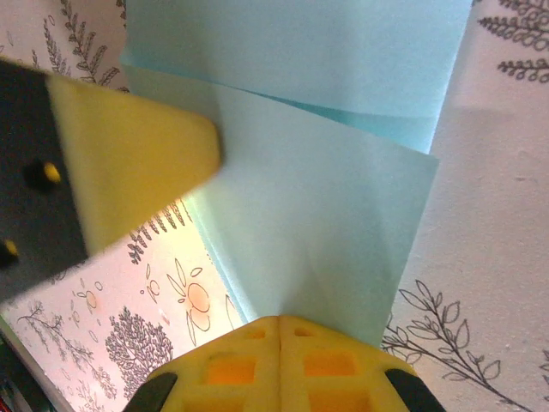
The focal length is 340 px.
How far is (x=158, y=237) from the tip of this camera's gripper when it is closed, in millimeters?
56

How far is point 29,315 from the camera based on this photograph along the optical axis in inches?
8.75

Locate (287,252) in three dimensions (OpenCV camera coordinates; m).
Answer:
(0.003, 0.012, 0.088)

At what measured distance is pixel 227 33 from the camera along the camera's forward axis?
0.083 meters

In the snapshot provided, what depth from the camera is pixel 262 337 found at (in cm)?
7.8

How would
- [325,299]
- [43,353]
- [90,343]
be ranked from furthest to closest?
[43,353] > [90,343] > [325,299]

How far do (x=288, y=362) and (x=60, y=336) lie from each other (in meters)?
0.192

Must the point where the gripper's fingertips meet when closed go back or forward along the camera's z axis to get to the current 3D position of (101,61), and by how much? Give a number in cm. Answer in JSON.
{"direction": "forward", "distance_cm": 2.3}

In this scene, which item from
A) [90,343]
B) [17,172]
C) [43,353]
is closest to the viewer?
[17,172]

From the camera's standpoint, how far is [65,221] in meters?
0.064

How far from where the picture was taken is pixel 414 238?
0.068 m

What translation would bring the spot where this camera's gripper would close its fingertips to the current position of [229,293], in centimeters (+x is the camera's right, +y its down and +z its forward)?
(-1.6, -0.8, 1.0)

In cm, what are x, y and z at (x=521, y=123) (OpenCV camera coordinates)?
(4.0, -1.4, 5.4)

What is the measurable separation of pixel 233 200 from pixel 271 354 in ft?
0.138

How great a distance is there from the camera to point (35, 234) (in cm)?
6.3

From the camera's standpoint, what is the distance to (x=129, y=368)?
154mm

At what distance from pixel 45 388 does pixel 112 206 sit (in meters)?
0.254

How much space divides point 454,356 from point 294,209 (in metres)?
0.047

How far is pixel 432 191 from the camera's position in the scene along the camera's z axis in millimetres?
64

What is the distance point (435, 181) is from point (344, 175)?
0.74 inches

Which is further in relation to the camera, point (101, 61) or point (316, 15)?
point (101, 61)

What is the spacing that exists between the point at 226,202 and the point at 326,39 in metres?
0.050

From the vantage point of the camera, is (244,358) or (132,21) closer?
(244,358)

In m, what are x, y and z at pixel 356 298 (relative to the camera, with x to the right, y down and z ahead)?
(0.019, 0.022, 0.079)

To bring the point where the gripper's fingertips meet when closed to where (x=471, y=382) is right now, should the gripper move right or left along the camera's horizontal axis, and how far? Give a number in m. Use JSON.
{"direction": "right", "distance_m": 0.038}

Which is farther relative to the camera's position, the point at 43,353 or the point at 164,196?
the point at 43,353

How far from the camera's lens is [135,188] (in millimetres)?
71
